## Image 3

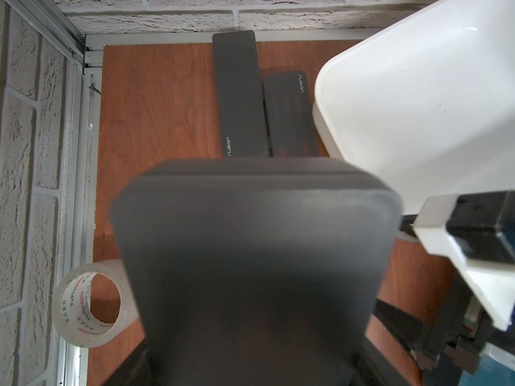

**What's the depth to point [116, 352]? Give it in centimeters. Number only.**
31.5

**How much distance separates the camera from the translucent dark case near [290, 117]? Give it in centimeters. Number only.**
33.7

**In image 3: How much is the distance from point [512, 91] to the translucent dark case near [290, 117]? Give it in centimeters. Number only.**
35.2

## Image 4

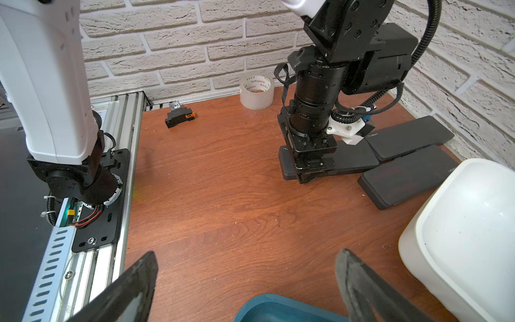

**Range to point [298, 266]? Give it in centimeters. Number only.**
29.2

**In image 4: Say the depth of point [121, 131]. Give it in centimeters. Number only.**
46.4

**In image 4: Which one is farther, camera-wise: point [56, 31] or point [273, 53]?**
point [273, 53]

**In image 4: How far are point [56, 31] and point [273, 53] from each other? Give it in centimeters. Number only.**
51.3

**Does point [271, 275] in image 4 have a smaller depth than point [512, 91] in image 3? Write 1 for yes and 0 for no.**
1

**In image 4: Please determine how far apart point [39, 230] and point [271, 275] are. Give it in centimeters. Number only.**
41.6

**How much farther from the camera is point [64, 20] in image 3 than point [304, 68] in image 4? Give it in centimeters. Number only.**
15.0

